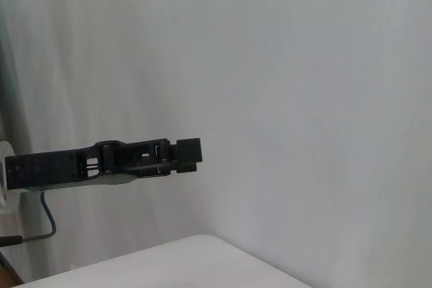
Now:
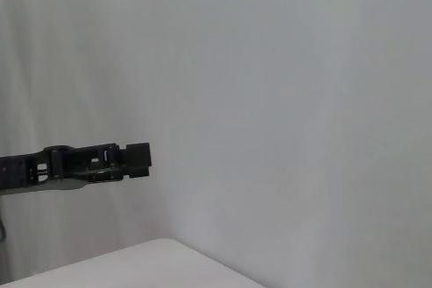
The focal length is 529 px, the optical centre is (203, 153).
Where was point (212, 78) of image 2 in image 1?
[255, 72]
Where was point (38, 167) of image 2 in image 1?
[88, 162]
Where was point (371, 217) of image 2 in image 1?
[424, 215]
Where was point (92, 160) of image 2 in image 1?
[143, 155]
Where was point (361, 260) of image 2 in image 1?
[412, 260]
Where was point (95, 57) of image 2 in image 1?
[135, 53]
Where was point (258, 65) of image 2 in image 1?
[304, 58]
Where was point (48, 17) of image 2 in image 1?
[88, 14]
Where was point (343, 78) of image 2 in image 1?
[394, 70]
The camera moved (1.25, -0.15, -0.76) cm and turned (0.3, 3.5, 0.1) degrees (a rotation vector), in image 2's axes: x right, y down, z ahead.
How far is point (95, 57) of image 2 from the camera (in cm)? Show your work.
Match in image 1: (135, 53)
Lens distortion: small
Corrected for the turn = (135, 53) rotated by (-0.3, -3.5, -0.1) degrees = (102, 55)
Parallax in x = 102 - 95 = 7 px, too small to triangulate
Depth by eye ≈ 94.0 cm
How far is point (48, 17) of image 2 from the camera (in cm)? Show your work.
Match in image 1: (88, 14)
Lens distortion: small
Corrected for the turn = (88, 14) rotated by (-0.3, -3.5, -0.1) degrees = (54, 15)
Parallax in x = 54 - 48 = 6 px, too small to triangulate
Depth by eye ≈ 106.5 cm
